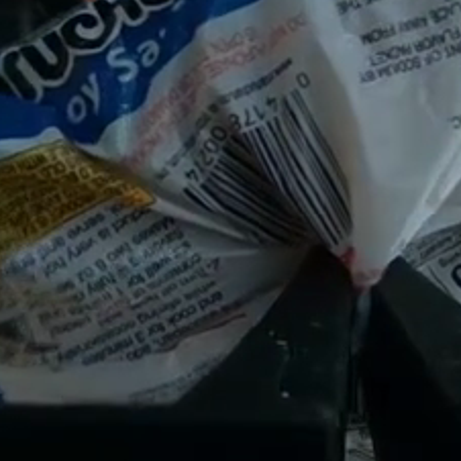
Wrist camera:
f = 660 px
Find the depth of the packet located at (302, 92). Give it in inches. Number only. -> 4
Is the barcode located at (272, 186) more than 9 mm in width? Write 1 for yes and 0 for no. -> 1
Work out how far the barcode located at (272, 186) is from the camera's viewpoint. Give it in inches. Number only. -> 4
